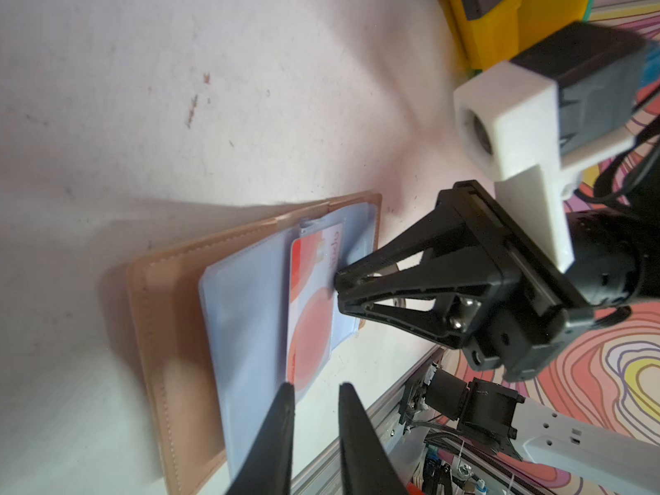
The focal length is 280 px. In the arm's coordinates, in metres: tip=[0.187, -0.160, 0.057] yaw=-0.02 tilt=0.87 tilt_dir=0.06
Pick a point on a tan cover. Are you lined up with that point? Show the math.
Tan cover: pixel (163, 274)
Where the gripper would land if lowered straight down: (244, 347)
Error right in the image: about -0.021 m
Error up in the image: about 0.038 m
Image right, in the arm's axes = (cos(yaw), sin(yaw)) = (cos(-0.02), sin(-0.02)) = (1.000, -0.020)
Image up, in the arm's axes = (-sin(yaw), cos(yaw)) = (0.020, 1.000)
Move = error right * image right + error up * image up = -0.021 * (1.000, -0.020) + 0.038 * (0.020, 1.000) = (-0.020, 0.038) m
Target = tip + move = (0.187, -0.160) + (-0.020, 0.038) = (0.167, -0.122) m
Length of the move = sqrt((-0.020)^2 + 0.038^2) = 0.043 m
Lined up (within 0.02 m)? 0.043 >= 0.02, so no
